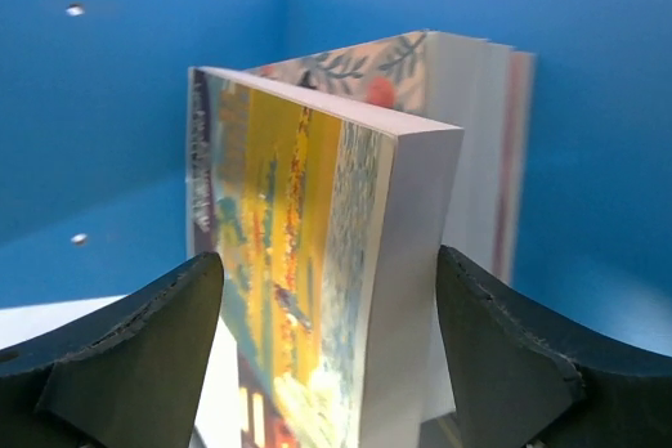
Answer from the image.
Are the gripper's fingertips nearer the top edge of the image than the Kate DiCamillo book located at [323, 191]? no
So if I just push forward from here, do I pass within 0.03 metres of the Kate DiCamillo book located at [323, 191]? yes
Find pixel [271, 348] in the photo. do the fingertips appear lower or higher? higher
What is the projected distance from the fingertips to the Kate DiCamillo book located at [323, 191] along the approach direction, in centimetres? 1.7
